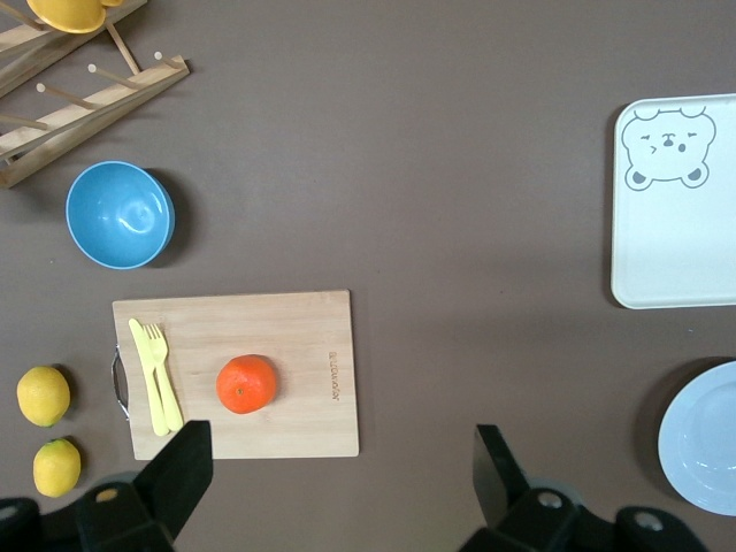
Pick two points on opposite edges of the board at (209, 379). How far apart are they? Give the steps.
True span ≈ 32.7 cm
Edges: (125, 383), (354, 373)
Apparent span = √((354 - 125)² + (383 - 373)²) = 229 px
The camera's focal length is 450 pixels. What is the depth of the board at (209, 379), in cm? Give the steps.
Distance from the camera = focal length × true span / apparent span = 450 × 32.7 / 229 = 64.3 cm
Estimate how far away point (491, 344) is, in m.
0.61
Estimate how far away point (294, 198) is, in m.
0.59
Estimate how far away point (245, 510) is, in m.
0.66
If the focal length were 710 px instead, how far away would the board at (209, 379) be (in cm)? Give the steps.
Distance from the camera = focal length × true span / apparent span = 710 × 32.7 / 229 = 101.4 cm
